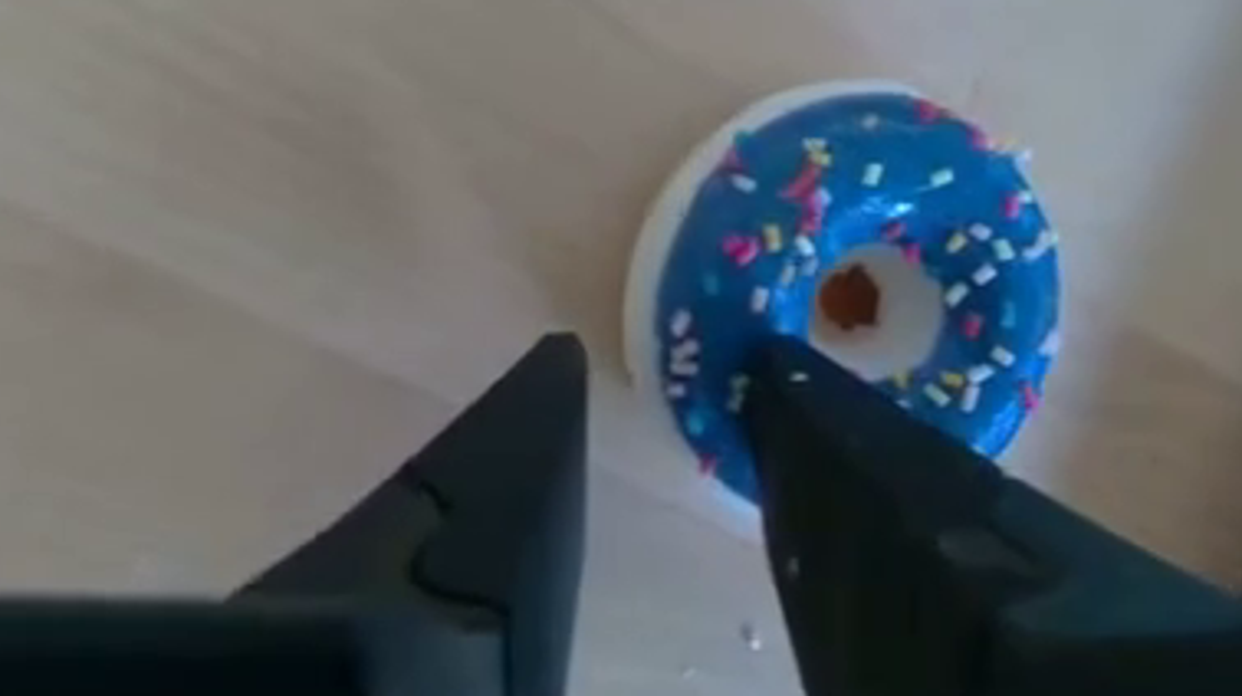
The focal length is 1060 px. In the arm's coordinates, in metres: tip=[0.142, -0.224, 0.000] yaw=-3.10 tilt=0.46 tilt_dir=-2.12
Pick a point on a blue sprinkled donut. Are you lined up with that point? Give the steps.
Blue sprinkled donut: pixel (872, 297)
Going straight down, the gripper lands at: (683, 410)
Error right in the picture ≈ 0.023 m
Error up in the picture ≈ 0.011 m
Picture right, in the arm's axes = (cos(yaw), sin(yaw)) = (cos(-3.10), sin(-3.10)) = (-0.999, -0.042)
Picture up, in the arm's axes = (-sin(yaw), cos(yaw)) = (0.042, -0.999)
Move = error right · picture right + error up · picture up = 0.023 · (-0.999, -0.042) + 0.011 · (0.042, -0.999) = (-0.023, -0.012) m
Target = tip + move = (0.142, -0.224) + (-0.023, -0.012) = (0.119, -0.236) m
Length of the move = √((-0.023)² + (-0.012)²) = 0.026 m
Lined up (within 0.02 m)? 0.026 ≥ 0.02, so no
